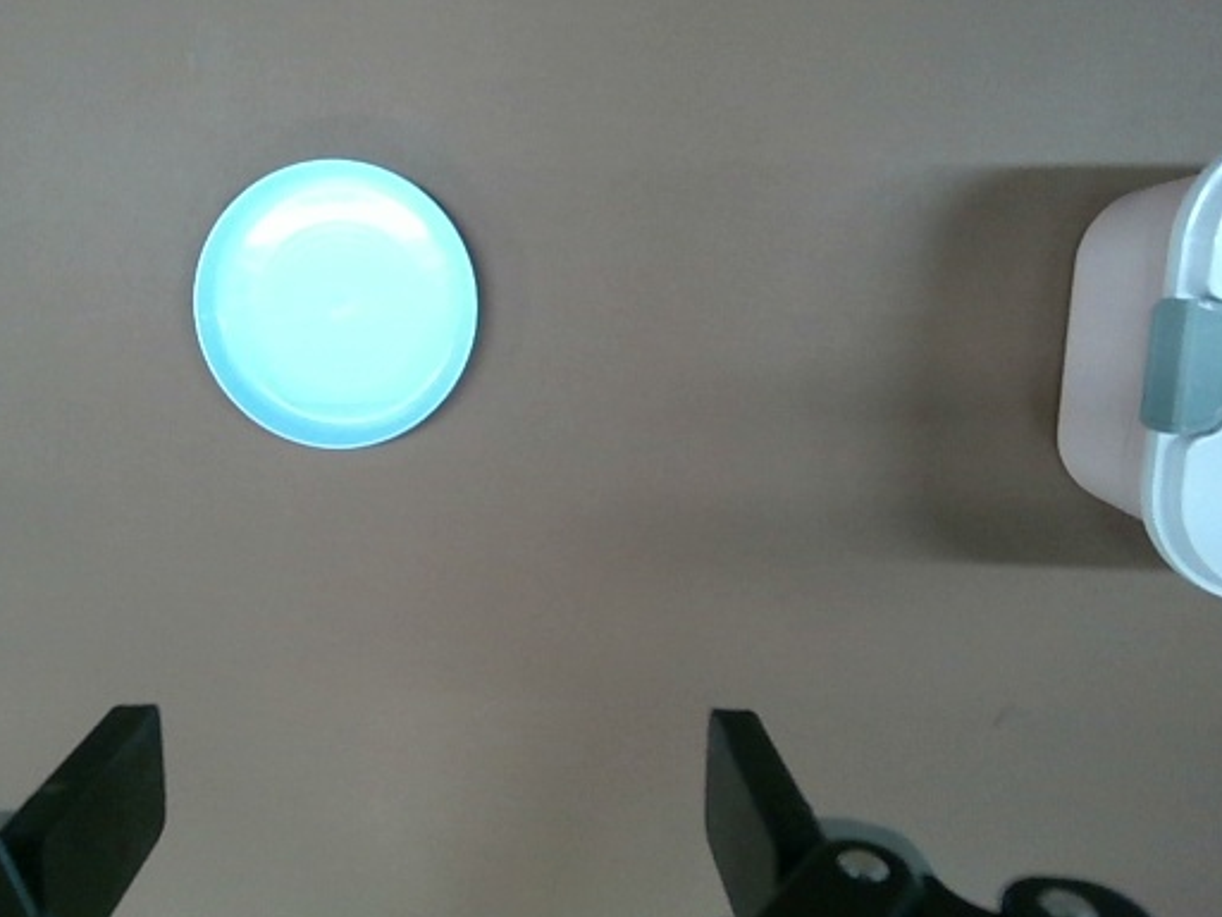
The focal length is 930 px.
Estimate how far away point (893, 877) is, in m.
0.103
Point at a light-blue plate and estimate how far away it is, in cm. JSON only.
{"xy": [337, 302], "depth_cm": 60.5}
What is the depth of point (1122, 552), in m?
0.608
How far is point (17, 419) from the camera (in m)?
0.636
